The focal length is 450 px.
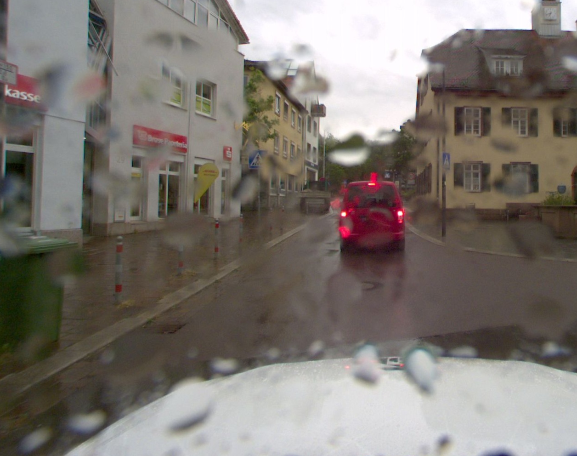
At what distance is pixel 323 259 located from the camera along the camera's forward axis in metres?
11.0

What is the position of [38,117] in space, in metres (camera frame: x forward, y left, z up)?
(11.43, 5.37, 2.51)

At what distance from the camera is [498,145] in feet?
73.0

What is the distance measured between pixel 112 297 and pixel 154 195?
11884 millimetres

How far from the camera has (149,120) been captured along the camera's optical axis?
17.8 meters

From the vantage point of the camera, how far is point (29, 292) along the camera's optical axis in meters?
5.01

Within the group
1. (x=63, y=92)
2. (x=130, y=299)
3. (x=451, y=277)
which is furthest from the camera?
(x=63, y=92)

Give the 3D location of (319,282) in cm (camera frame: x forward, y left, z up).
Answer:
(790, -61, -92)

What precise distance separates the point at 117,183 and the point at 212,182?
4154 mm

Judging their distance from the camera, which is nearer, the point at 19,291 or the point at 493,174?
the point at 19,291

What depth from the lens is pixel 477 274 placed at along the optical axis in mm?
7744

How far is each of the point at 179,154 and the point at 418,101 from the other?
66.4ft

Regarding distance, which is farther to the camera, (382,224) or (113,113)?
(113,113)

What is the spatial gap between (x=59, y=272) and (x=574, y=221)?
13.7 meters

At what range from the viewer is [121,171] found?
16.8 m

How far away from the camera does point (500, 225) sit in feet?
73.5

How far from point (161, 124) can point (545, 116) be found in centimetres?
1904

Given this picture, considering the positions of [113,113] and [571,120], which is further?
[571,120]

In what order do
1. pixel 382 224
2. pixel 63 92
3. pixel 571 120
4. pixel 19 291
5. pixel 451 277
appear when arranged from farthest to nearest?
pixel 571 120 → pixel 63 92 → pixel 382 224 → pixel 451 277 → pixel 19 291

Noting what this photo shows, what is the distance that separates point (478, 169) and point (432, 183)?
2672mm

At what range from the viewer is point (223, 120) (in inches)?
871

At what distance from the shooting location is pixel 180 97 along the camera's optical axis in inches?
775

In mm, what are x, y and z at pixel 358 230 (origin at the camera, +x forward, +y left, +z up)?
(11111, -1813, -52)
